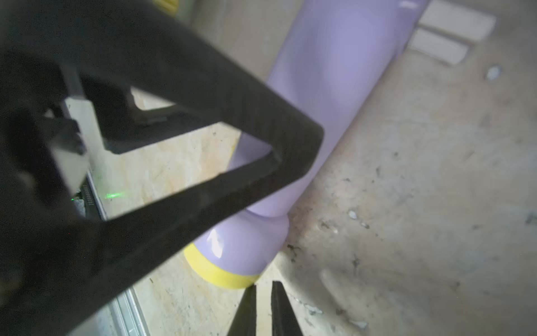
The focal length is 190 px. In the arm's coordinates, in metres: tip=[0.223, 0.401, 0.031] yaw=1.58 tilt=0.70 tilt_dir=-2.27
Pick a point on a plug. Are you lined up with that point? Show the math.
Plug: pixel (453, 31)
Spot straight below the gripper: (280, 273)
Error right in the image ≈ 0.068 m
Error up in the image ≈ 0.099 m
Image right, in the arm's axes = (cos(yaw), sin(yaw)) = (cos(1.58), sin(1.58)) = (-0.009, 1.000)
Image up, in the arm's axes = (-sin(yaw), cos(yaw)) = (-1.000, -0.009)
Move = error right × image right + error up × image up = 0.068 × (-0.009, 1.000) + 0.099 × (-1.000, -0.009) = (-0.100, 0.067) m
New position = tip + move = (0.223, 0.401) + (-0.100, 0.067) = (0.123, 0.468) m
Length of the move = √((-0.100)² + 0.067²) = 0.120 m
Lined up (within 0.02 m)? 0.120 ≥ 0.02, so no
